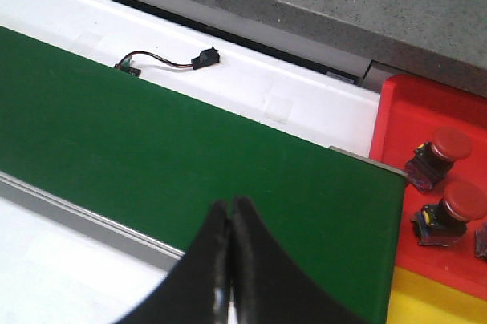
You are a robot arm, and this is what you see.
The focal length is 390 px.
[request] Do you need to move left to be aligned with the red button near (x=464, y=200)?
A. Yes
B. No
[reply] B. No
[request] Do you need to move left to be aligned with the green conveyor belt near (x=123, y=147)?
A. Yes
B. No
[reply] A. Yes
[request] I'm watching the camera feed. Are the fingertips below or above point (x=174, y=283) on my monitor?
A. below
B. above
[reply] B. above
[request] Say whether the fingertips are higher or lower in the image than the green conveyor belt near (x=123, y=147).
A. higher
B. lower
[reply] B. lower
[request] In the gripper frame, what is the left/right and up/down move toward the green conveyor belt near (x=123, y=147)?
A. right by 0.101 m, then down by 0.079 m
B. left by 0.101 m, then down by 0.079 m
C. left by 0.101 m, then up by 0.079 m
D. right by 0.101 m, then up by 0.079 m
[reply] B. left by 0.101 m, then down by 0.079 m
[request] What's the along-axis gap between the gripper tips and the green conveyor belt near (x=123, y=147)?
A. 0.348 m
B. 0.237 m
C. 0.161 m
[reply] B. 0.237 m
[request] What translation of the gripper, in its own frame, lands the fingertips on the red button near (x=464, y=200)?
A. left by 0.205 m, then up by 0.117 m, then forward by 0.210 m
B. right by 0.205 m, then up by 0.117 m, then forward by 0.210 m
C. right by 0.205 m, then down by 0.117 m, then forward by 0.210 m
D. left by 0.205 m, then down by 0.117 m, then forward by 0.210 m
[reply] C. right by 0.205 m, then down by 0.117 m, then forward by 0.210 m
